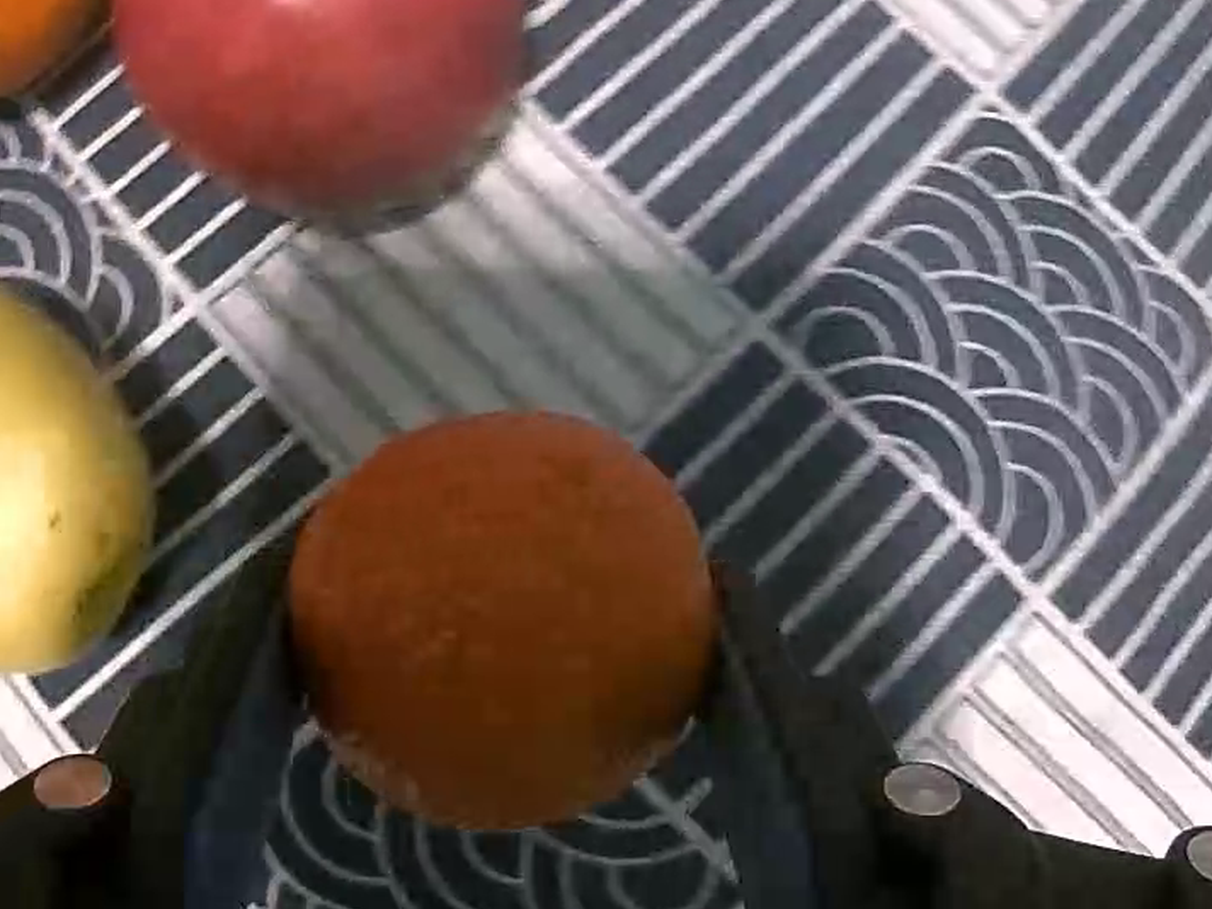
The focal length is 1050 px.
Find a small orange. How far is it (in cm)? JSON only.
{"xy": [501, 615], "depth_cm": 9.7}
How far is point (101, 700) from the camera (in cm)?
17.0
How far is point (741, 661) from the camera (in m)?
0.096
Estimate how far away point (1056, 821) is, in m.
0.154
